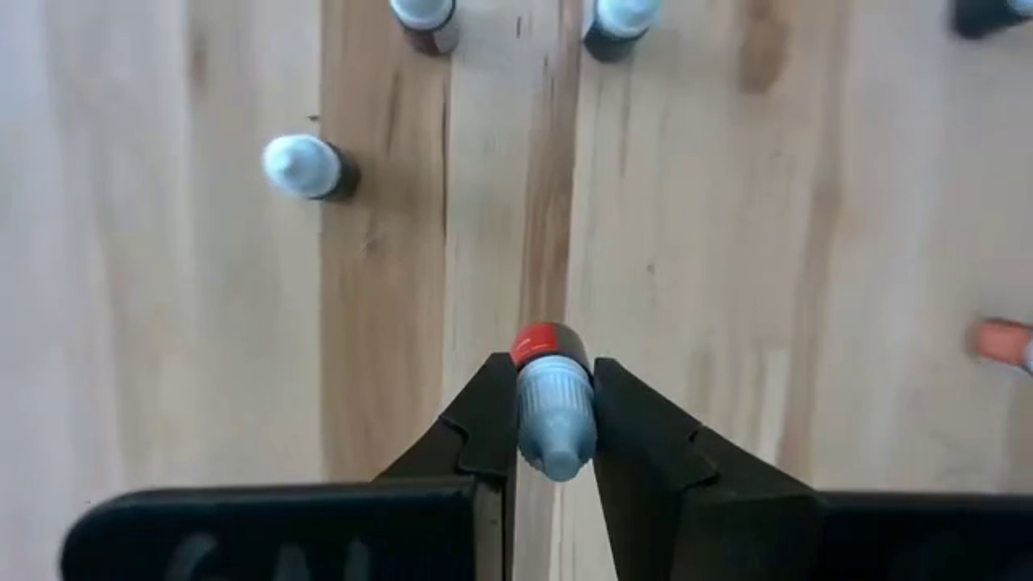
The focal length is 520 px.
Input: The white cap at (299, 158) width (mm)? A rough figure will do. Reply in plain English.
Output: That'd be about 21 mm.
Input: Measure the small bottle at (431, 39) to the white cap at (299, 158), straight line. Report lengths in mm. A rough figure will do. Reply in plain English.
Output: That's roughly 58 mm.
